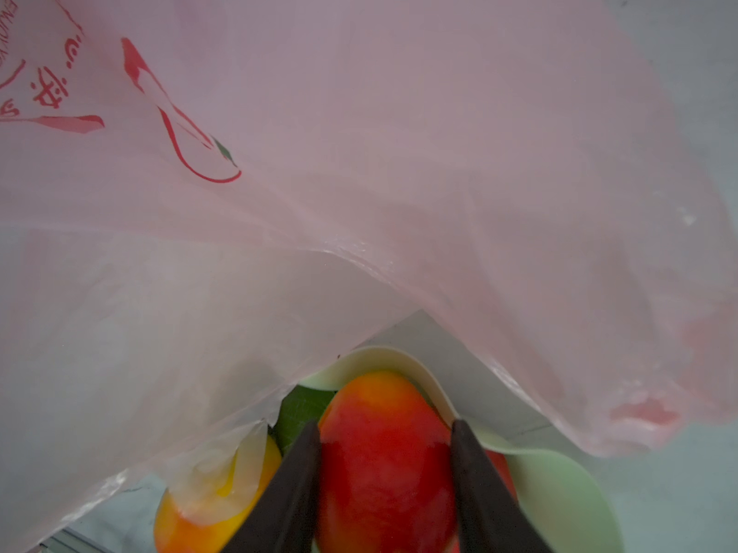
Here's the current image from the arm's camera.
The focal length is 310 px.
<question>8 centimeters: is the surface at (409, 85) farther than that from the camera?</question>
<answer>Yes</answer>
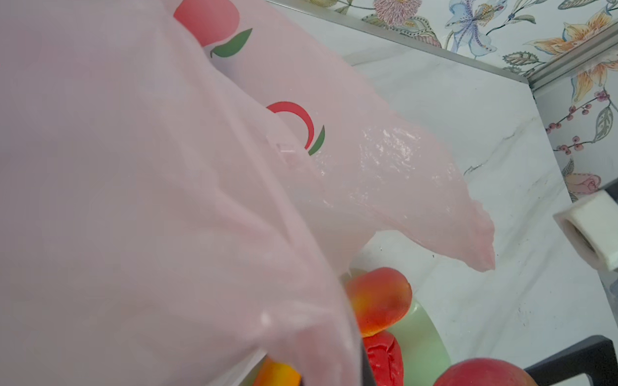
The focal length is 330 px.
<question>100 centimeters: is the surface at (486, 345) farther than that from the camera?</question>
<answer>No</answer>
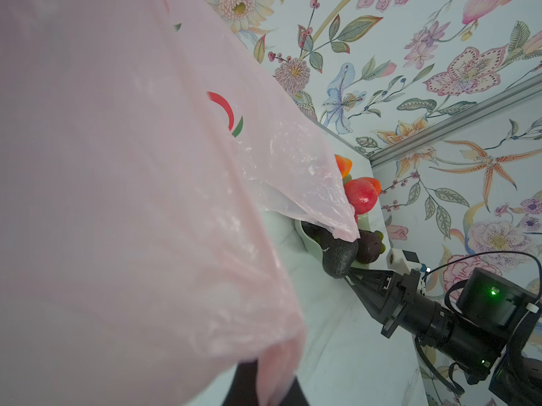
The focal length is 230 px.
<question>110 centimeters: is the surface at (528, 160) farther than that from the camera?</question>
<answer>No</answer>
